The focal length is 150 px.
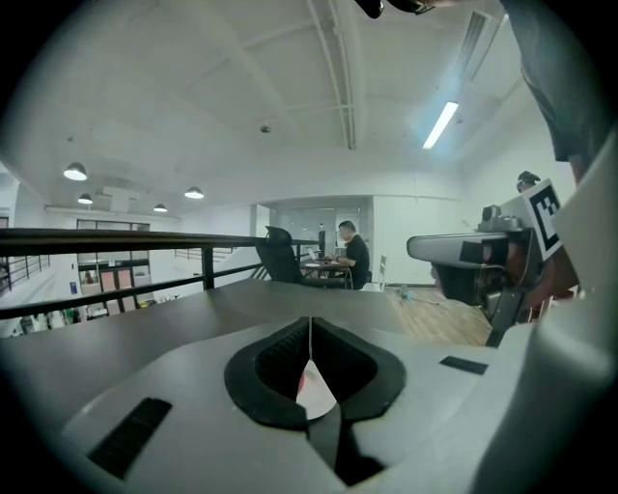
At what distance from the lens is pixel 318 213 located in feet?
16.601

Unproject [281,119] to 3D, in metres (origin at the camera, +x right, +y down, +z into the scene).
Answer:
(-0.580, -2.592, 2.400)

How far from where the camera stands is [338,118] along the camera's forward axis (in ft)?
7.660

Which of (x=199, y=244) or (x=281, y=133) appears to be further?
(x=281, y=133)

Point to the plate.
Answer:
(318, 395)

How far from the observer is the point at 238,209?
4206 mm

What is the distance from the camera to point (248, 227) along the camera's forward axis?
4.178 metres

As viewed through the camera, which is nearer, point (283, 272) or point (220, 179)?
point (283, 272)

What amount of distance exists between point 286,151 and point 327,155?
1153 millimetres

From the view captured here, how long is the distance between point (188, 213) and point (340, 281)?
6.578 m

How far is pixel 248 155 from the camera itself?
3.646 meters

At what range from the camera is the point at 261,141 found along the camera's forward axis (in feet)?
10.157

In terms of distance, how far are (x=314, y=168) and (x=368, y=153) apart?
4.442ft

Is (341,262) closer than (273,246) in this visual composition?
No

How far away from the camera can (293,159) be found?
347.3 cm

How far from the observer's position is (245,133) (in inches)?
106.92

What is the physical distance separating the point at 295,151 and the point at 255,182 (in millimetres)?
1402

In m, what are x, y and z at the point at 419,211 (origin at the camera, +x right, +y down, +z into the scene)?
(2.474, -0.766, 2.799)
